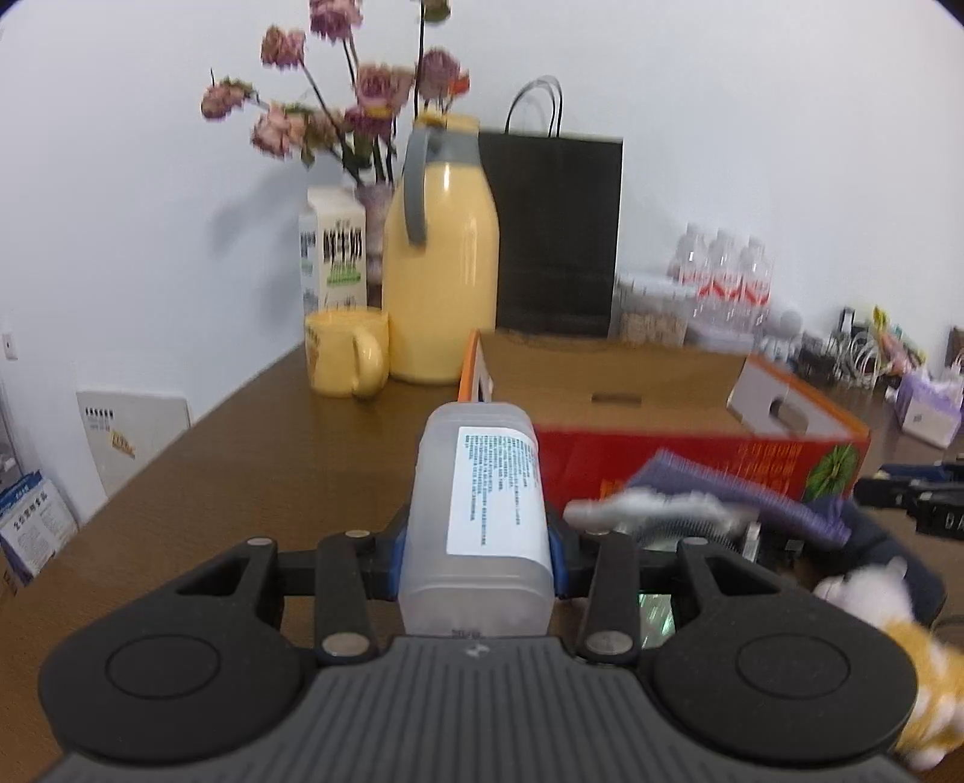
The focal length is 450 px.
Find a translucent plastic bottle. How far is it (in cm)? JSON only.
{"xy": [476, 569], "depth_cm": 9.5}
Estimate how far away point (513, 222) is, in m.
0.595
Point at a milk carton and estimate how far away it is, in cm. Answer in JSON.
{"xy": [332, 218], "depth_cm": 52.5}
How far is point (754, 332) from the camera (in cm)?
69.0
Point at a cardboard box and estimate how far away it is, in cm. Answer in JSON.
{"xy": [600, 403], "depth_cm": 48.1}
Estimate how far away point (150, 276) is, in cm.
72.9
